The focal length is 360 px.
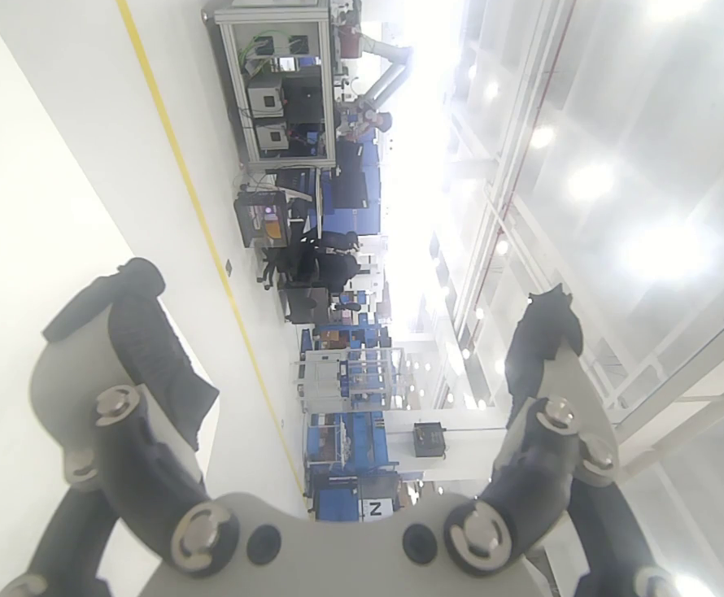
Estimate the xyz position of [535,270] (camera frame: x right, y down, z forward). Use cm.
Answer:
(250.2, -41.7, 531.3)

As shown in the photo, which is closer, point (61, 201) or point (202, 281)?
point (61, 201)

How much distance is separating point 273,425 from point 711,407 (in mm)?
4571

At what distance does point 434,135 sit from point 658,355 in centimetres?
376.5

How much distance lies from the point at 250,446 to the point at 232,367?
872mm

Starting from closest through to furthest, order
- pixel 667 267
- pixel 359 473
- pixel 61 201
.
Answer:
1. pixel 61 201
2. pixel 667 267
3. pixel 359 473

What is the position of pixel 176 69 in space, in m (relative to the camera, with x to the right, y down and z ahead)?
(-1.144, -1.407, 2.146)

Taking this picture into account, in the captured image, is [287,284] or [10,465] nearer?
[10,465]

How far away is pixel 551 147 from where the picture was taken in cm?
473.8

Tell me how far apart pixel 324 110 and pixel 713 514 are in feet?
18.618

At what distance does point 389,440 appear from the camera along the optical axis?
5.995 m

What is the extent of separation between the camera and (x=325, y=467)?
222.63 inches

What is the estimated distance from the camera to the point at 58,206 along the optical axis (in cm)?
41.1

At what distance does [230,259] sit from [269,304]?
124.4cm

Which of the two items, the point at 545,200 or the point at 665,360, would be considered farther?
the point at 545,200

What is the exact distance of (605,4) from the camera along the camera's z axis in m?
3.729

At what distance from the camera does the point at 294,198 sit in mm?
3507

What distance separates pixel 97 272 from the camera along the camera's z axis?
1.559 ft

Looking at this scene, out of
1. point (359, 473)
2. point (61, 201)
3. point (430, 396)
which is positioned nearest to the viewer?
point (61, 201)

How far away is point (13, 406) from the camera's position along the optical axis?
35.5 centimetres

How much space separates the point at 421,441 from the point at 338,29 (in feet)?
18.166

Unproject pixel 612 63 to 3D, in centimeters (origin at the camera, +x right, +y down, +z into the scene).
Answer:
(260.0, -245.3, 377.7)

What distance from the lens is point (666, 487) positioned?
4.401m
